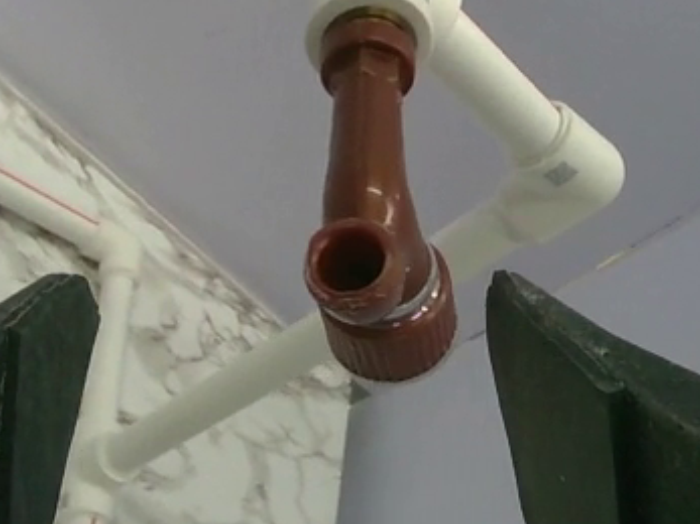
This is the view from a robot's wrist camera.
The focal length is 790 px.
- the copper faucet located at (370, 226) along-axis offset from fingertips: 0.027 m
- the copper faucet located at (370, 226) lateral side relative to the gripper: Right
